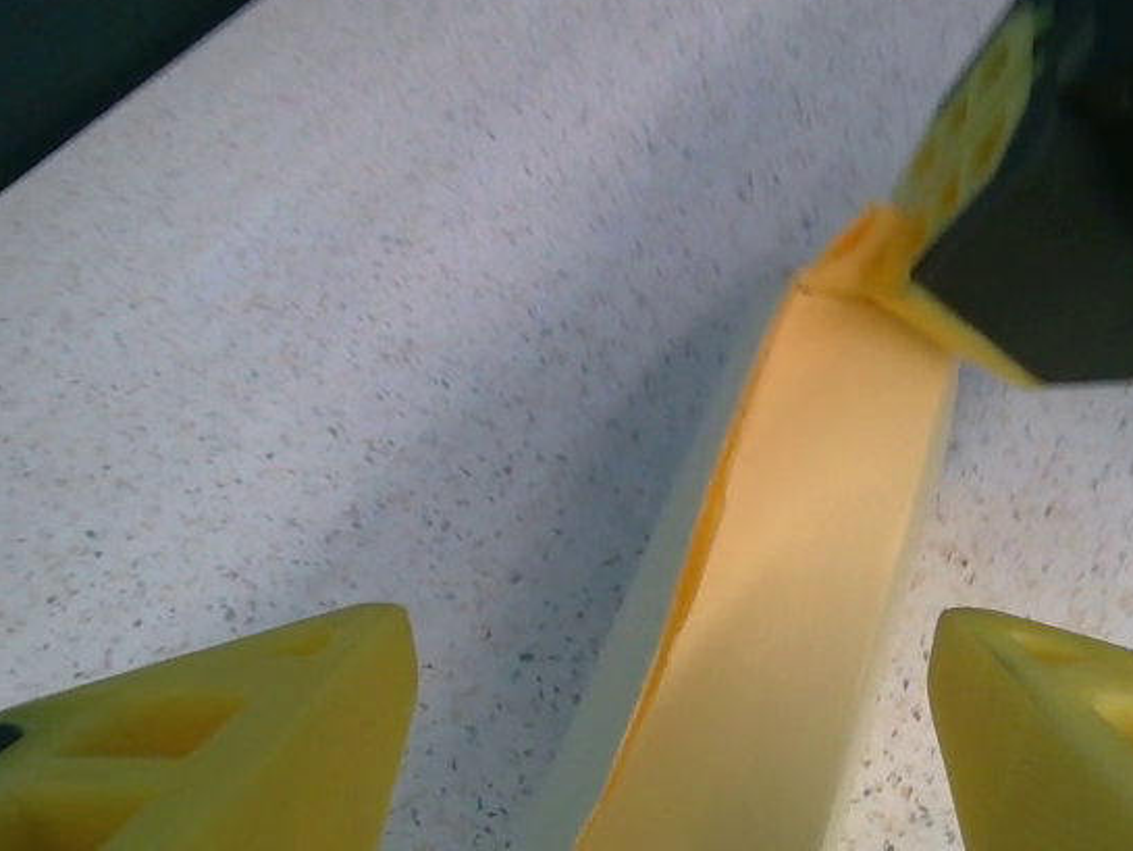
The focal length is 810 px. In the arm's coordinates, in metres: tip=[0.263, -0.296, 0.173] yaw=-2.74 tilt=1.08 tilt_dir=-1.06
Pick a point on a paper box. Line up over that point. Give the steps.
Paper box: at (828, 519)
Spot straight below the gripper: (740, 734)
Error right in the image ≈ 0.018 m
Error up in the image ≈ 0.038 m
Image right, in the arm's axes = (cos(yaw), sin(yaw)) = (cos(-2.74), sin(-2.74)) = (-0.920, -0.391)
Image up, in the arm's axes = (-sin(yaw), cos(yaw)) = (0.391, -0.920)
Move = error right × image right + error up × image up = 0.018 × (-0.920, -0.391) + 0.038 × (0.391, -0.920) = (-0.002, -0.042) m
New position = tip + move = (0.263, -0.296) + (-0.002, -0.042) = (0.261, -0.338) m
Distance to move = √((-0.002)² + (-0.042)²) = 0.042 m
Lined up to begin with (within 0.02 m)? 0.042 ≥ 0.02, so no
